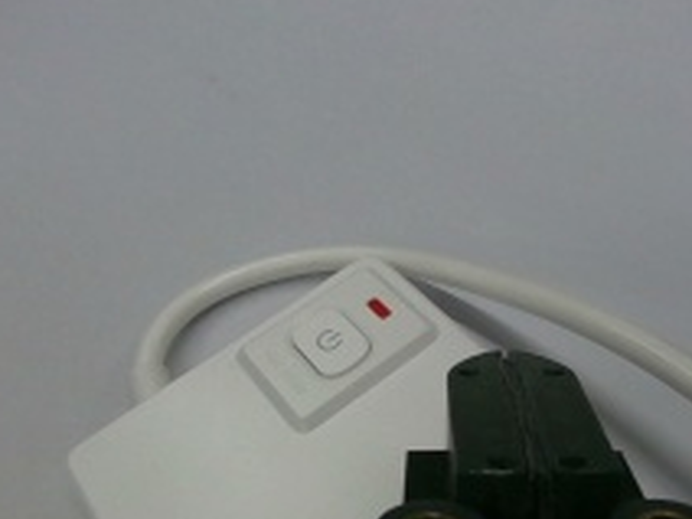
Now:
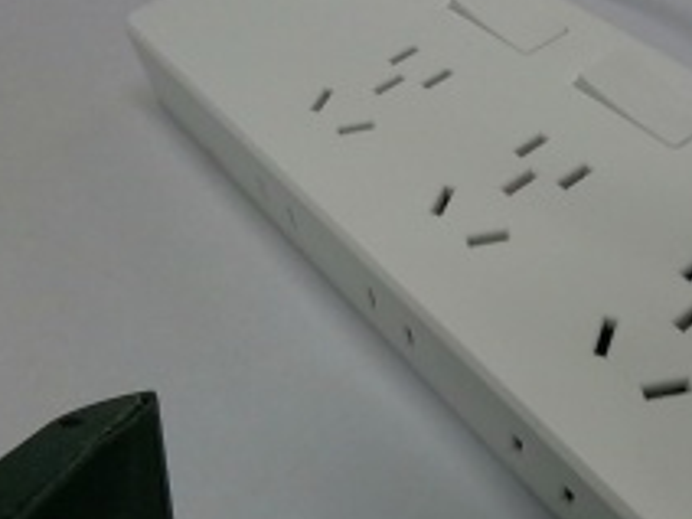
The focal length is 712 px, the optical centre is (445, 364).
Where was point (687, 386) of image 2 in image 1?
out of view
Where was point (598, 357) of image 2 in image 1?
out of view
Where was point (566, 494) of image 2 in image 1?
out of view
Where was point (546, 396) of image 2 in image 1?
out of view
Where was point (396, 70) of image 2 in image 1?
out of view
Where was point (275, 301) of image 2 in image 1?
out of view
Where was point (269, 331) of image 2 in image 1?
out of view
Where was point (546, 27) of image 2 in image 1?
out of view
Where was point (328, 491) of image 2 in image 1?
out of view
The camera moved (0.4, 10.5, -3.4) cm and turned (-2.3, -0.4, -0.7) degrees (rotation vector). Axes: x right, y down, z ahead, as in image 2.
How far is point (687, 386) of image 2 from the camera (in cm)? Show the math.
Same point in image 1: out of view, so can't triangulate
Estimated depth ≈ 11.6 cm
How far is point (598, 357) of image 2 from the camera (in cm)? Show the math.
Same point in image 1: out of view, so can't triangulate
Estimated depth ≈ 12.0 cm
